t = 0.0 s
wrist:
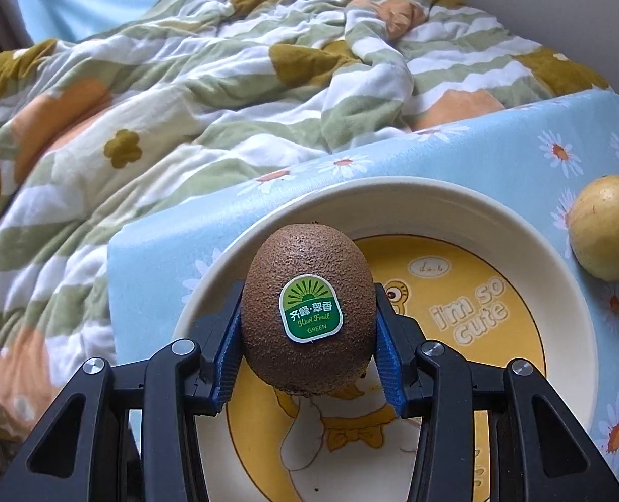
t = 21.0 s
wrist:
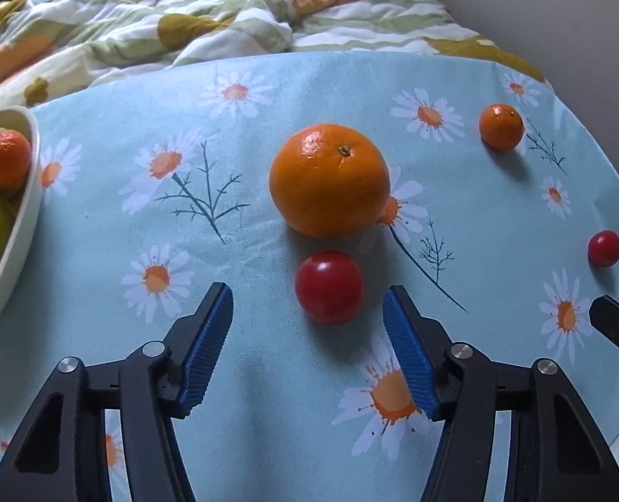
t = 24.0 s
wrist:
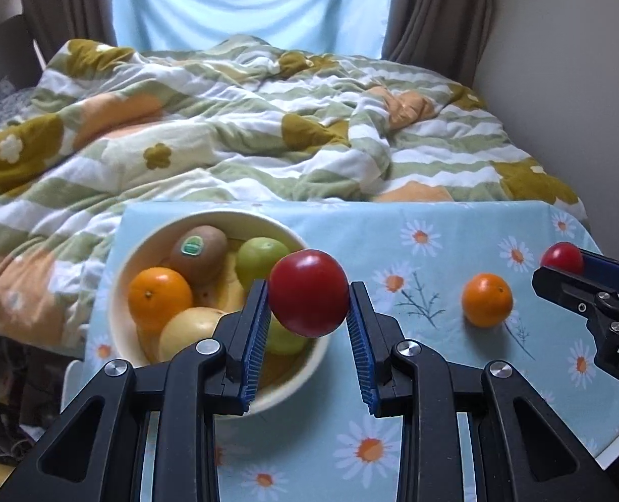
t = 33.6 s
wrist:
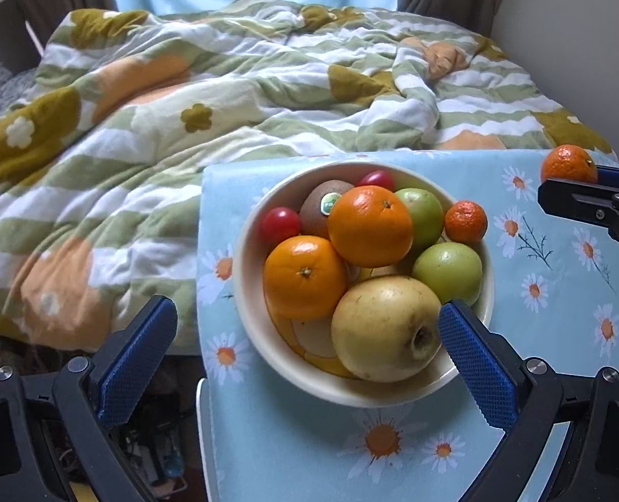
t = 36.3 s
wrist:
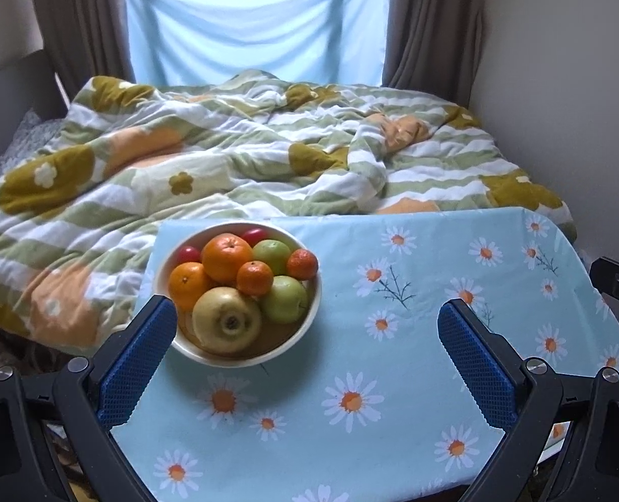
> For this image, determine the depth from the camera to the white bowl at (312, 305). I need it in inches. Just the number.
13.2
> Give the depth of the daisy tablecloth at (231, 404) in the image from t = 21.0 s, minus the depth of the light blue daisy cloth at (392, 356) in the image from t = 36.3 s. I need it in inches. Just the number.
-8.0
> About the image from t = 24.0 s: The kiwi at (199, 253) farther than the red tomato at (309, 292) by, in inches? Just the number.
6.2
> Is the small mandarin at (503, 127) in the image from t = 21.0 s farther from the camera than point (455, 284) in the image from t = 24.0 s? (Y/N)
N.
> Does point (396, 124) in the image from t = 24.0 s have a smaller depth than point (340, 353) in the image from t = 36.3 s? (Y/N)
N.
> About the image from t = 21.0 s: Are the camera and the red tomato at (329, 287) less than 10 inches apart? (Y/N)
Y.
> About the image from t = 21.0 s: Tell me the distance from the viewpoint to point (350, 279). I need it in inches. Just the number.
5.1
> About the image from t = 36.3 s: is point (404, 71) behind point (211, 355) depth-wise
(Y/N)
Y.
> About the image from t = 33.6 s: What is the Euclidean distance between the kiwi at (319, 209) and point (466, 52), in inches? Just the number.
37.7
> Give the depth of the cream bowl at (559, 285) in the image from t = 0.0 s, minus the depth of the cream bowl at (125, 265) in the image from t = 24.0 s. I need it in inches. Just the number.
-5.3
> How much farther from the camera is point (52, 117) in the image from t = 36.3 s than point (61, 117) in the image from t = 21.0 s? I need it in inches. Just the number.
32.1
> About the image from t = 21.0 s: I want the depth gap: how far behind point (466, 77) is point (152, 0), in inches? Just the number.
13.3
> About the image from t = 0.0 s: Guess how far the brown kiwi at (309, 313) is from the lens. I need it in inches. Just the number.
3.5
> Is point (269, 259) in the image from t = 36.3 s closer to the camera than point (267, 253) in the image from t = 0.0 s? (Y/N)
N.
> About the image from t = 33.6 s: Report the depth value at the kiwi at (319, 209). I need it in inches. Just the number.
9.0
